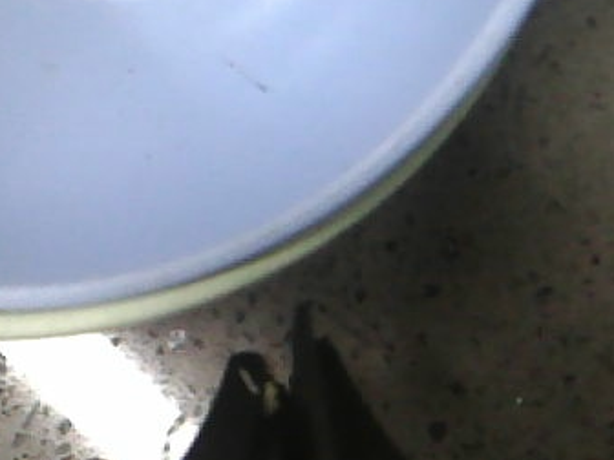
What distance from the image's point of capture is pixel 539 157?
16.1 cm

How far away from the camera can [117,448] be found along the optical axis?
154 mm

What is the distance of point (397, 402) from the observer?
0.15 metres

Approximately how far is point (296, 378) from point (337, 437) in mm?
14

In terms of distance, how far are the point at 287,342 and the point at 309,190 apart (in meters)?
0.06

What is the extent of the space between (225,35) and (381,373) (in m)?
0.06

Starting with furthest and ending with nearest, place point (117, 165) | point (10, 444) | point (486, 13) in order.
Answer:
point (10, 444) → point (117, 165) → point (486, 13)

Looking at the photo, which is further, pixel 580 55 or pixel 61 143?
pixel 580 55

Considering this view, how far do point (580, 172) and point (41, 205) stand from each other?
0.09 metres

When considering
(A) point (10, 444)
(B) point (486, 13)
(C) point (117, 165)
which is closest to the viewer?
(B) point (486, 13)

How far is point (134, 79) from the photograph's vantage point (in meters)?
0.14

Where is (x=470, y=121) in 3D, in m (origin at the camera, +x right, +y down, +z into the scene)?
(0.029, -0.020, 0.162)

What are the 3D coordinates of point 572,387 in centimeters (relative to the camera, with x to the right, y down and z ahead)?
(4.4, 2.6, 15.6)

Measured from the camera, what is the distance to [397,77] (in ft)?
0.35

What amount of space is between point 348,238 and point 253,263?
0.193 feet

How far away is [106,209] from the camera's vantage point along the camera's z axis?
4.47 inches

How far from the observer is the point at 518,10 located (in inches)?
3.69

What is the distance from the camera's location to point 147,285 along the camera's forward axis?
0.10 metres

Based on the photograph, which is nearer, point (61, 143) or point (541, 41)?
point (61, 143)

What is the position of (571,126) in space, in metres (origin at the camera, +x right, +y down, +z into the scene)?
(0.047, -0.018, 0.162)

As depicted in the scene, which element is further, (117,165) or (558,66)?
(558,66)

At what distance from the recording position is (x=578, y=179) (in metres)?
0.16

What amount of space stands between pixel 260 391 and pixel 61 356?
0.216 feet
